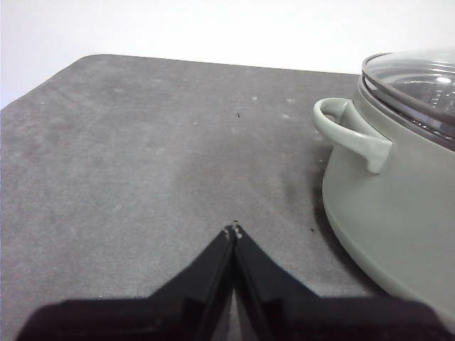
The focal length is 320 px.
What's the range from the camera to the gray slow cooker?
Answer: Somewhere near 21.0 centimeters.
